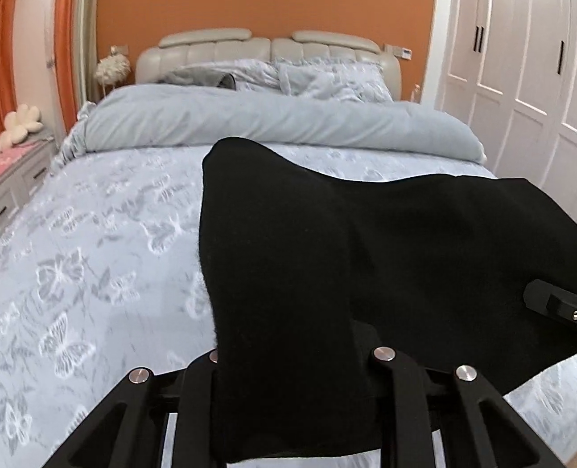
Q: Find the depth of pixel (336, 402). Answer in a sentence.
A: Pixel (336, 402) sits about 6.7 centimeters away.
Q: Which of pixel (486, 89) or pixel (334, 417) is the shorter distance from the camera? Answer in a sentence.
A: The nearer one is pixel (334, 417).
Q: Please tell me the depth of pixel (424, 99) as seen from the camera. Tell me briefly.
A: Roughly 204.5 centimeters from the viewpoint.
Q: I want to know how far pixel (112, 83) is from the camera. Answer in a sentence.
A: It's about 151.9 centimeters away.
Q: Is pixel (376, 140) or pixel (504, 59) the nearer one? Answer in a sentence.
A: That's pixel (376, 140).
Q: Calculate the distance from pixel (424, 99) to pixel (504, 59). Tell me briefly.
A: Looks like 93.5 centimeters.
